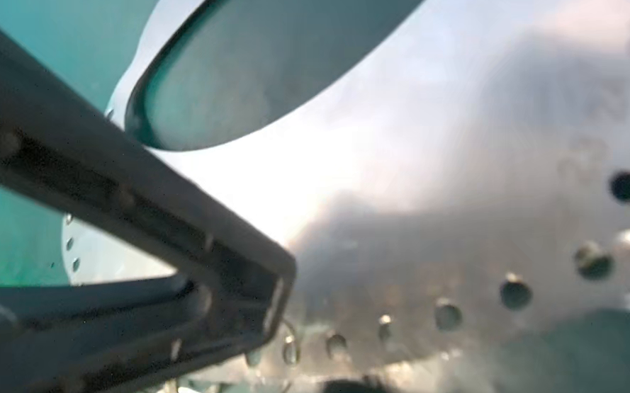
From the camera, how far is the spot at pixel column 117, row 76? No need to be exact. Reply in plain English.
Answer:
Roughly 168 mm from the viewpoint.
Tell me which of the spot at pixel column 142, row 239 and the spot at pixel column 356, row 28 is more distant from the lens. Reply in plain English.
Answer:
My answer is the spot at pixel column 356, row 28.
Is it the spot at pixel column 161, row 209 or the spot at pixel column 270, row 96 that's closer to the camera? Reply in plain English.
Answer:
Going with the spot at pixel column 161, row 209.
Where along the depth axis is the spot at pixel column 245, row 276, counting from the camera? No need to be exact. Reply in plain English.
Answer:
Close to 74 mm.
Camera-to-spot at pixel column 266, row 245 range? No need to be exact. Reply in plain English.
Answer:
It's 74 mm away.
Roughly how far is the spot at pixel column 161, row 209 from the spot at pixel column 266, row 245 in the actual scene? No need to be exact. Reply in plain English.
Answer:
Looks like 19 mm.
